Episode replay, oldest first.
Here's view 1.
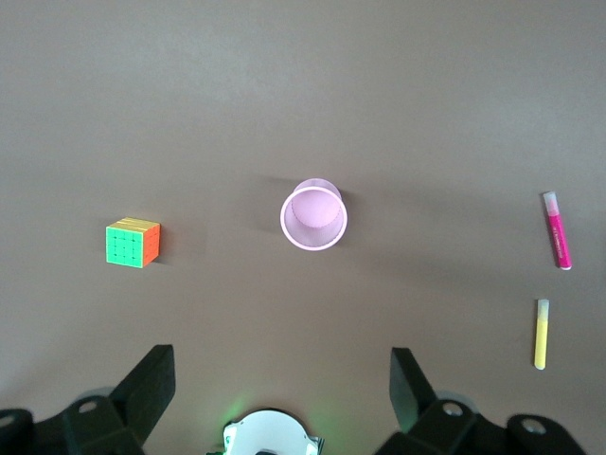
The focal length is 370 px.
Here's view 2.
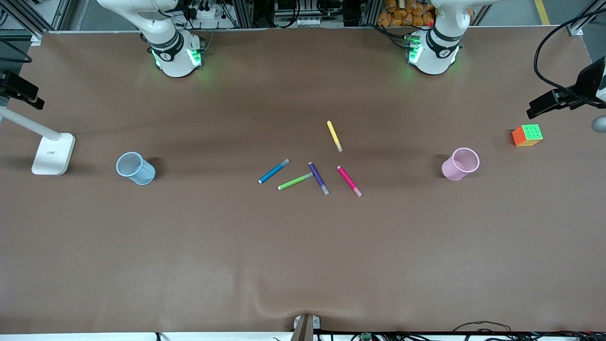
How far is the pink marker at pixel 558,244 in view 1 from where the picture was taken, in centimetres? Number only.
57.5

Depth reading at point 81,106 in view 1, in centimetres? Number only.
56.6

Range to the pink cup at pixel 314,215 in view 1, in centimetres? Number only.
58.6

